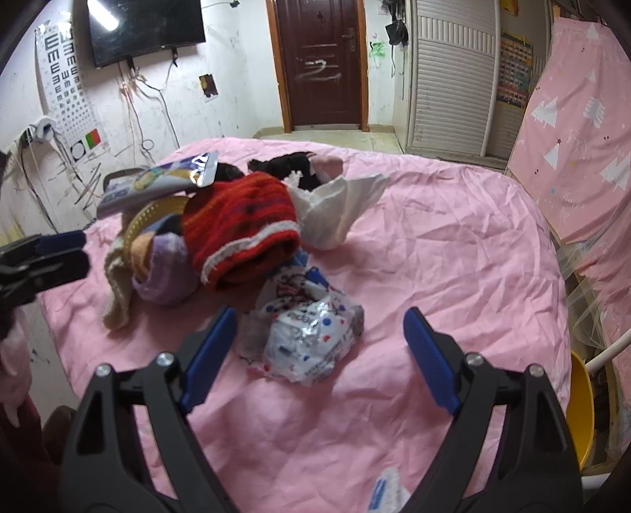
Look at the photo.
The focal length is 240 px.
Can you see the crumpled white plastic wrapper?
yes

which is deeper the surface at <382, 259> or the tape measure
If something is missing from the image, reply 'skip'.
skip

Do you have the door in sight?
yes

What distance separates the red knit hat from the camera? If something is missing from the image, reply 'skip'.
127 millimetres

